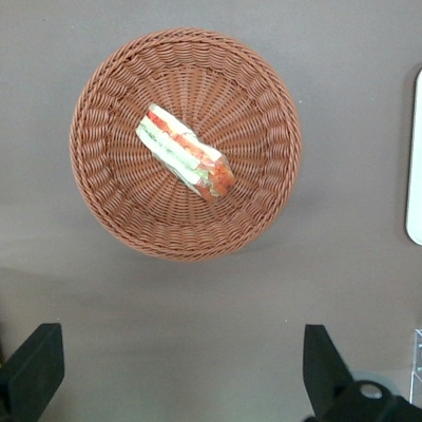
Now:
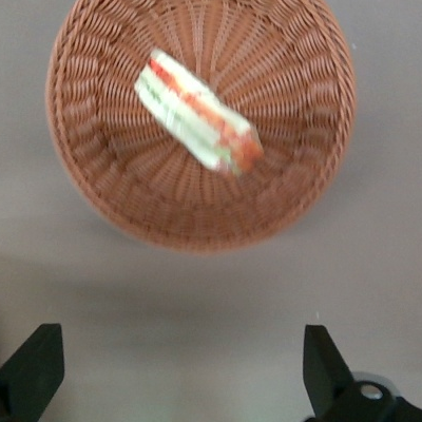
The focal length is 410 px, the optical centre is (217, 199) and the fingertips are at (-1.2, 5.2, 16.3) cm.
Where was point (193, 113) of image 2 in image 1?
[180, 147]
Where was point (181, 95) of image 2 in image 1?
[172, 135]
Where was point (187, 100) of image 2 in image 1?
[175, 138]
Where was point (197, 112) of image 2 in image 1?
[183, 146]
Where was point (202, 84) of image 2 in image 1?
[186, 127]
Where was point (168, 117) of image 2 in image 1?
[161, 151]
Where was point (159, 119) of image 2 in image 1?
[155, 153]
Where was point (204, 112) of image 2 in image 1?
[188, 146]
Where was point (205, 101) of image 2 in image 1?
[189, 138]
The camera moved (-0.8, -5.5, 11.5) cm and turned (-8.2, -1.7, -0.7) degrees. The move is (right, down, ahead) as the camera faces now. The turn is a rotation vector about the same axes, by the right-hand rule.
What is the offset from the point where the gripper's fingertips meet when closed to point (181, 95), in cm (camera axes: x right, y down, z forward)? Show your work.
In image 1: (172, 135)
Lens distortion: small
Without the rotation = (172, 135) rotated by (8.2, 1.7, 0.7) degrees = (184, 73)
Shift in y = 73 - 95 = -22 px
Pixels from centre = 73 - 199 = -126 px
Depth = (focal length * move down - pixels from centre * move ahead) / shift = (410 * (-5.5) - (-126) * 11.5) / (-22) = (-2255 - (-1449)) / (-22) = -806 / (-22) = 36.6 cm
Right of the camera = (x - centre x) * depth / focal length = (181 - 217) * 36.6 / 410 = -3.2 cm
Down from the camera = (y - centre y) * depth / focal length = (95 - 199) * 36.6 / 410 = -9.3 cm
Offset = (right, down, depth) - fingertips = (-3.2, -9.3, 36.6) - (-1.2, 5.2, 16.3) = (-2.0, -14.5, 20.3) cm
Is that point where the fingertips would close? no
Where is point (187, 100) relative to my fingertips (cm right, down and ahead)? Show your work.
In image 1: (175, 138)
Lens distortion: small
Without the rotation = (175, 138) rotated by (8.2, 1.7, 0.7) degrees = (187, 76)
Shift in y = 76 - 100 = -24 px
Pixels from centre = 76 - 199 = -123 px
Depth = (focal length * move down - pixels from centre * move ahead) / shift = (410 * (-5.5) - (-123) * 11.5) / (-24) = (-2255 - (-1414.5)) / (-24) = -840.5 / (-24) = 35.0 cm
Right of the camera = (x - centre x) * depth / focal length = (187 - 217) * 35.0 / 410 = -2.6 cm
Down from the camera = (y - centre y) * depth / focal length = (100 - 199) * 35.0 / 410 = -8.5 cm
Offset = (right, down, depth) - fingertips = (-2.6, -8.5, 35.0) - (-1.2, 5.2, 16.3) = (-1.4, -13.7, 18.7) cm
Is that point where the fingertips would close? no
